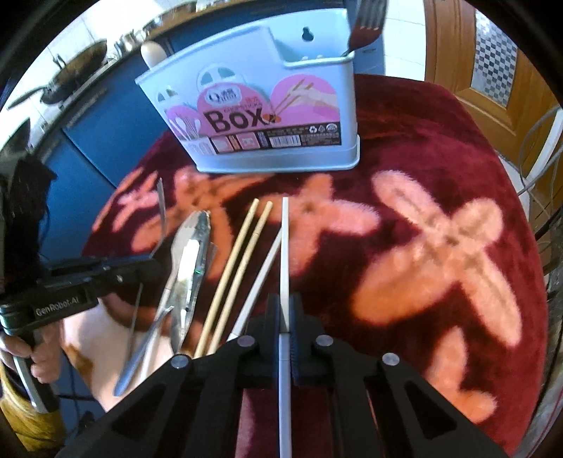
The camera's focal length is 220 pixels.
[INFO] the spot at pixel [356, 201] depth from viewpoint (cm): 16.4
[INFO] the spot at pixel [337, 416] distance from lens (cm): 4.6
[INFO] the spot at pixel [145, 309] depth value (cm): 15.8
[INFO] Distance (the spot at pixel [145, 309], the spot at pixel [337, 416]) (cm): 17.7
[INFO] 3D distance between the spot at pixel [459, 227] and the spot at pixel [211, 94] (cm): 22.5
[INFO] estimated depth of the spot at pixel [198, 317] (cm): 14.3
